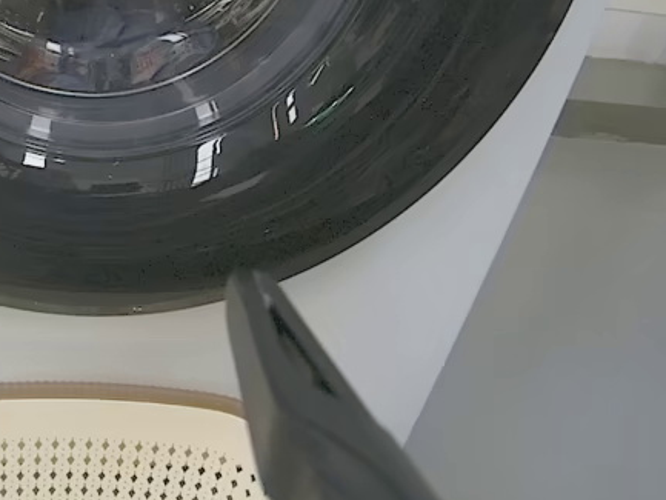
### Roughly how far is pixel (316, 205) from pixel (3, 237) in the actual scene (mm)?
I get 178 mm.

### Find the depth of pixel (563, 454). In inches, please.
30.8 in or so.

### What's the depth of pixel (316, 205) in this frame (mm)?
Estimated at 436 mm.

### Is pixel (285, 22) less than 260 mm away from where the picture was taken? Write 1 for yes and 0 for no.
0

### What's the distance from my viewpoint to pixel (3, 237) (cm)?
39.5 cm or so.

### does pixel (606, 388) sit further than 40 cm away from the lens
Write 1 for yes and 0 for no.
1

